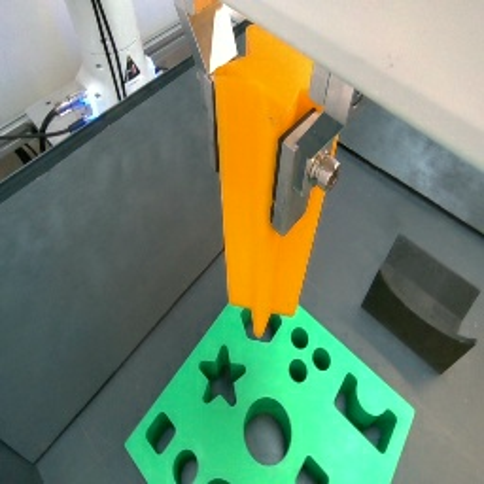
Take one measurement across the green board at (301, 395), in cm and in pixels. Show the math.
Actual size ≈ 27.0 cm
Endpoints: (161, 395), (396, 395)
Apparent size = 396 − 161 = 235 px
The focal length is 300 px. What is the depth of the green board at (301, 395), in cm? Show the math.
Depth = focal length × actual size / apparent size = 300 × 27.0 / 235 = 34.5 cm
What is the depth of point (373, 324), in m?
0.432
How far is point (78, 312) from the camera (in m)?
0.376
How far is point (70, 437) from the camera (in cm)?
37.0
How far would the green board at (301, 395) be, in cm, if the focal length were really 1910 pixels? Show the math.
Depth = focal length × actual size / apparent size = 1910 × 27.0 / 235 = 219.4 cm
